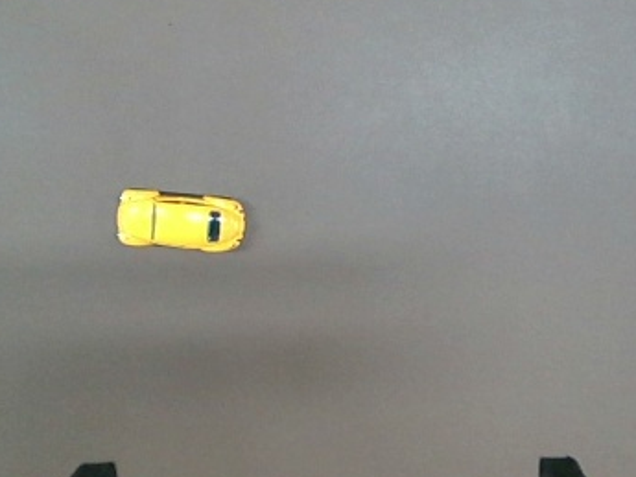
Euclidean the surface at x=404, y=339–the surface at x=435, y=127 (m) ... 0.184
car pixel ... x=181, y=220
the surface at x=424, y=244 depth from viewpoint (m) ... 0.607
